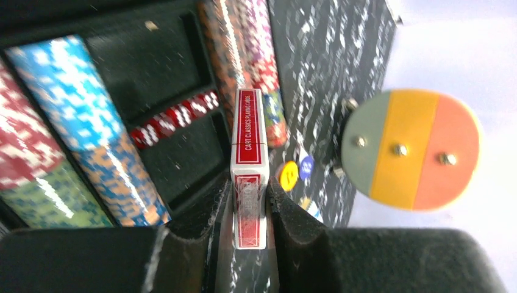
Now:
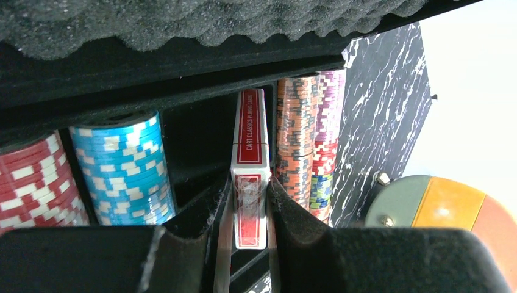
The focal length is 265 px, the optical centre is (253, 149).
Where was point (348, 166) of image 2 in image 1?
[309, 94]
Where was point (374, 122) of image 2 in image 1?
[328, 50]
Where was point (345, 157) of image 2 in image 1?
[303, 85]
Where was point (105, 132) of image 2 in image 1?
[34, 49]
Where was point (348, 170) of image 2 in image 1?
[310, 98]
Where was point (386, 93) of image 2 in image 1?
[335, 19]
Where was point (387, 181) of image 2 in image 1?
[355, 105]
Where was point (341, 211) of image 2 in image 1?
[313, 139]
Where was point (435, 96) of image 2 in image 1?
[400, 20]
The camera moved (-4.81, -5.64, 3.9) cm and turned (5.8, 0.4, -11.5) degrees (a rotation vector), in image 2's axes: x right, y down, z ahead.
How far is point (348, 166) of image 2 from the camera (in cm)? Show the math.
In image 1: (309, 94)
Lens distortion: small
Corrected for the turn = (309, 94) rotated by (-5.8, -0.4, 11.5) degrees = (313, 133)
Disparity in x = 313 − 348 = -35 px
Pixels from centre = 313 − 253 = 60 px
Depth = (focal length × move right − pixels from centre × move ahead) ÷ disparity = (265 × (-4.81) − 60 × 3.9) ÷ (-35) = (-1274.65 − 234) ÷ (-35) = -1508.65 ÷ (-35) = 43.1 cm
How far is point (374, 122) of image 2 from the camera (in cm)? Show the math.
In image 1: (328, 50)
Lens distortion: small
Corrected for the turn = (328, 50) rotated by (-5.8, -0.4, 11.5) degrees = (339, 96)
Disparity in x = 339 − 374 = -35 px
Pixels from centre = 339 − 253 = 86 px
Depth = (focal length × move right − pixels from centre × move ahead) ÷ disparity = (265 × (-4.81) − 86 × 3.9) ÷ (-35) = (-1274.65 − 335.4) ÷ (-35) = -1610.05 ÷ (-35) = 46.0 cm
